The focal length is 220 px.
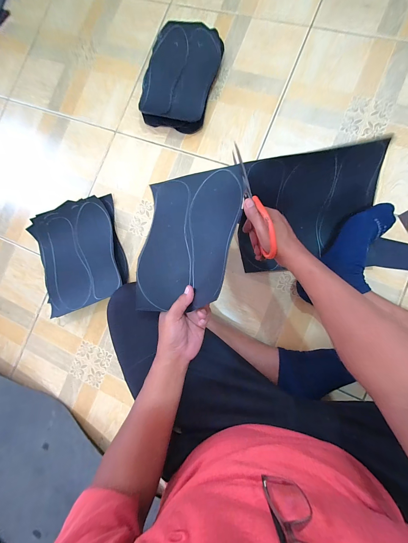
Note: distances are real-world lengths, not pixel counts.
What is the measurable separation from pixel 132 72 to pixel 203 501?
0.93 m

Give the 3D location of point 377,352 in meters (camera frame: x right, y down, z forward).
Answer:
(0.211, 0.099, 0.267)

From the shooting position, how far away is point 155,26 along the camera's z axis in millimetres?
624

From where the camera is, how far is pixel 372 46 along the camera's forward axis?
1.722ft

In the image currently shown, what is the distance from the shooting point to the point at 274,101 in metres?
0.54

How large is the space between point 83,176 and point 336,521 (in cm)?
79.6

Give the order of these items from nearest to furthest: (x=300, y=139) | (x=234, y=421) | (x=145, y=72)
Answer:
1. (x=234, y=421)
2. (x=300, y=139)
3. (x=145, y=72)

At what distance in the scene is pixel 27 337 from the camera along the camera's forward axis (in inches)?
23.67

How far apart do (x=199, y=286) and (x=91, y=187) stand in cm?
47.1

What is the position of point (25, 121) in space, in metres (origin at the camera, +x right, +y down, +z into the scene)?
(-0.531, -0.448, 0.656)

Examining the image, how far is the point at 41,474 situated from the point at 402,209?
41.50 inches

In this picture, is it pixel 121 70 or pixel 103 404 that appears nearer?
pixel 103 404

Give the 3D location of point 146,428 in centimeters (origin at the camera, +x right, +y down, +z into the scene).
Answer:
(-8.0, 22.0, 30.7)

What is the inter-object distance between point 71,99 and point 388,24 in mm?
838

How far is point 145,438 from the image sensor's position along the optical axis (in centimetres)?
30.2

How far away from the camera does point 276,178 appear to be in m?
0.42

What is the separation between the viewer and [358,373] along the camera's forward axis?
0.943 ft

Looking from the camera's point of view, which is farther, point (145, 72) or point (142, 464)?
point (145, 72)

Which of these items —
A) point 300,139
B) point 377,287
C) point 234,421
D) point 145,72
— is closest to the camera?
point 234,421

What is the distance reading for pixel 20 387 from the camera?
57.6 cm

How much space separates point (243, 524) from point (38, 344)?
2.053 ft

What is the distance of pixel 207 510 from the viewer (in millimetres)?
215

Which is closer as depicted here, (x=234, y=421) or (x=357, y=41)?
(x=234, y=421)
